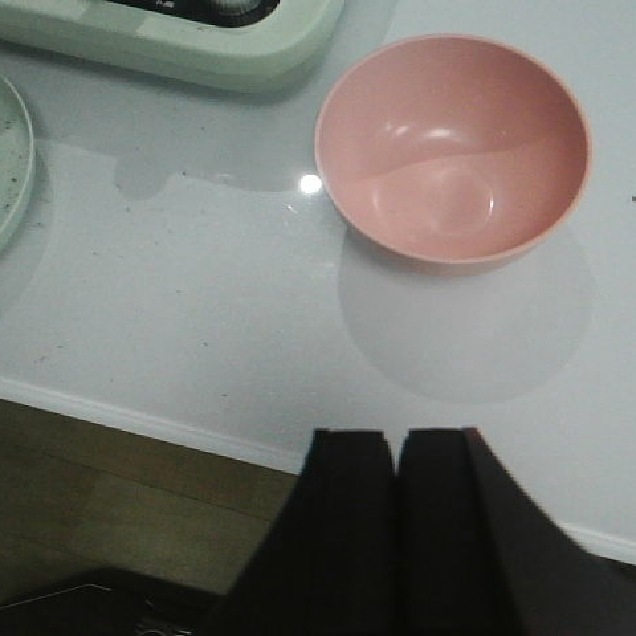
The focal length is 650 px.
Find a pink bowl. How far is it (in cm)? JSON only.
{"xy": [451, 142], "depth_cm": 36.7}
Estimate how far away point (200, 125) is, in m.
0.392
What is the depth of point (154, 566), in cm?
102.2
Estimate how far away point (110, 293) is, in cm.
34.4
